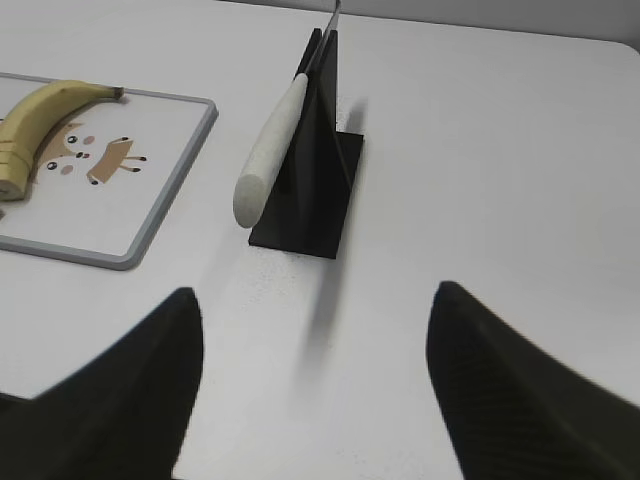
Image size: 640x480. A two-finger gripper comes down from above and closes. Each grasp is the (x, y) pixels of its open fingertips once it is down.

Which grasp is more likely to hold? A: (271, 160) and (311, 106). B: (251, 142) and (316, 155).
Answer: B

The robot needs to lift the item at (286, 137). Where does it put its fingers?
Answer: [[251, 141], [319, 149]]

